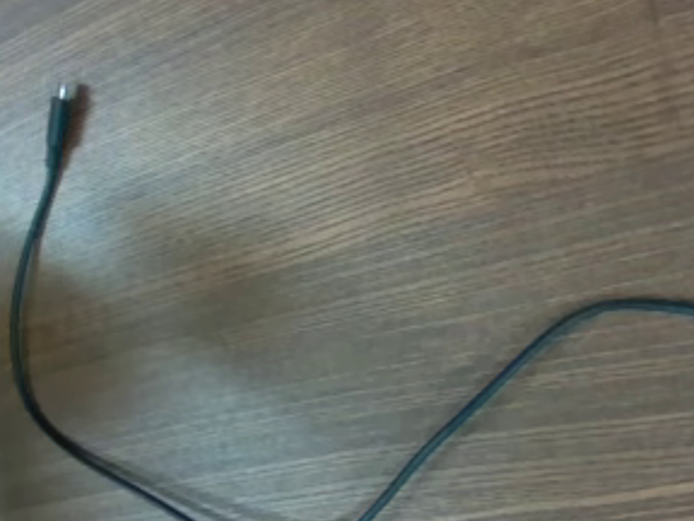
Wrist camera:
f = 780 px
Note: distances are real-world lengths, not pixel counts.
point-to-point distance pixel (540, 305)–pixel (372, 18): 13 centimeters.
point-to-point distance pixel (678, 15)–pixel (290, 377): 20 centimeters.
point-to-point distance pixel (572, 519)–pixel (184, 78): 25 centimeters.
distance camera to pixel (572, 519): 30 centimeters.
viewer distance to pixel (230, 307): 35 centimeters.
pixel (184, 78) rearward offset from pixel (678, 15): 6 centimeters.
pixel (540, 305) distance from lens: 31 centimeters.
pixel (372, 18) camera depth: 33 centimeters.
